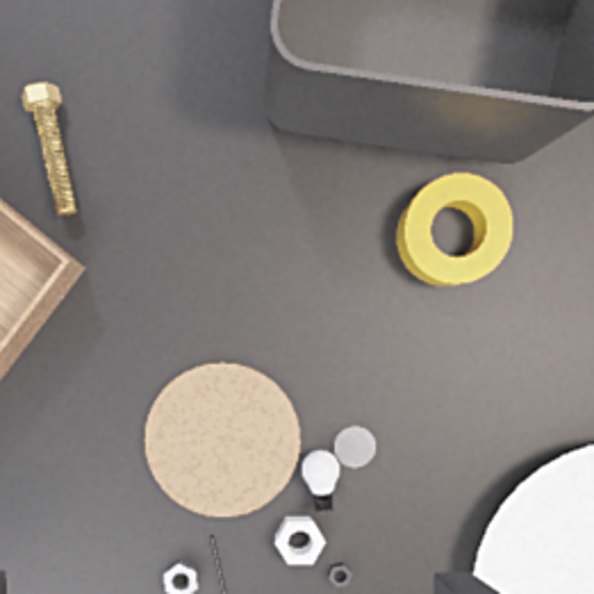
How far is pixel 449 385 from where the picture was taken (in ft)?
1.36

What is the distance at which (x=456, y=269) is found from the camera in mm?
399

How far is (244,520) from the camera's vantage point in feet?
1.30

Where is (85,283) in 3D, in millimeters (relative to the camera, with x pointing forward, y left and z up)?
(397, 130, 7)

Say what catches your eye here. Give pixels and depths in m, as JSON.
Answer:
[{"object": "nut", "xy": [308, 549], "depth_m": 0.389}, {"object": "bulb", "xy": [322, 479], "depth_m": 0.380}, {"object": "coin", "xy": [353, 447], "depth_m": 0.403}, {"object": "coaster", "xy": [221, 440], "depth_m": 0.393}, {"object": "bolt", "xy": [51, 142], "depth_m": 0.387}]

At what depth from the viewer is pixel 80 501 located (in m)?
0.39

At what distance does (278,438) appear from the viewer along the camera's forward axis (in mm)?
397

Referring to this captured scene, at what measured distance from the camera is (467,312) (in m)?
0.42

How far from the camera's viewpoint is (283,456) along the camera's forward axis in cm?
39.6

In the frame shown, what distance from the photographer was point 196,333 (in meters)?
0.40
